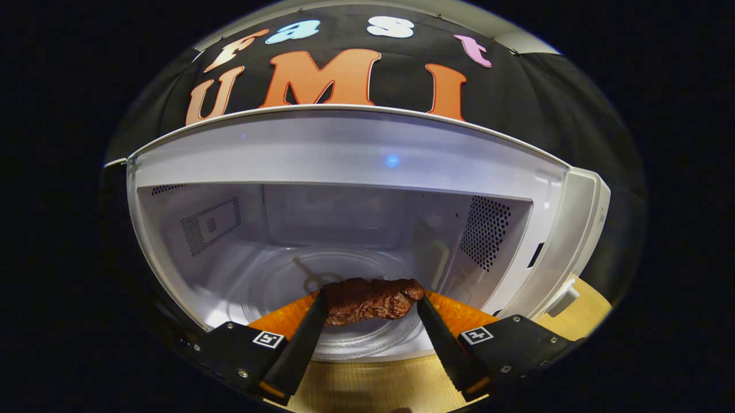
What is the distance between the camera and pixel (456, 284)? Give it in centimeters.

15.9

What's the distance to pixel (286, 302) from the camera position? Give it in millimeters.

202

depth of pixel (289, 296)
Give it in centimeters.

21.3

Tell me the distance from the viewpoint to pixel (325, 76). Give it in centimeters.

40.3

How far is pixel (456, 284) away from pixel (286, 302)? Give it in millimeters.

213

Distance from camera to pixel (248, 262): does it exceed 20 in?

No.

